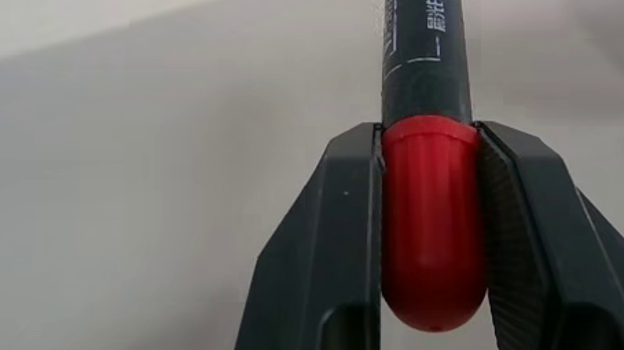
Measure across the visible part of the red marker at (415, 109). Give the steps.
Real span ≈ 1.6 cm
Endpoints: (384, 109), (470, 109)
Apparent span = 470 - 384 = 86 px
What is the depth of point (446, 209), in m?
0.080
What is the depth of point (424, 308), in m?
0.076
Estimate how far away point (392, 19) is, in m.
0.117
